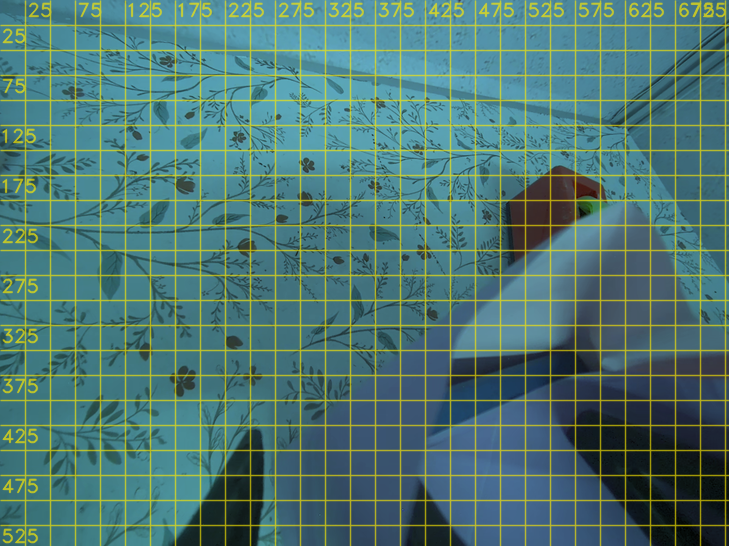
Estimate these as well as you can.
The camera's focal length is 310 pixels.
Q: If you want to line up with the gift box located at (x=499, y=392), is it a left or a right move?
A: Right.
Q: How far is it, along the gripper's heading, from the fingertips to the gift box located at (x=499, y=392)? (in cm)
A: About 2.1 cm.
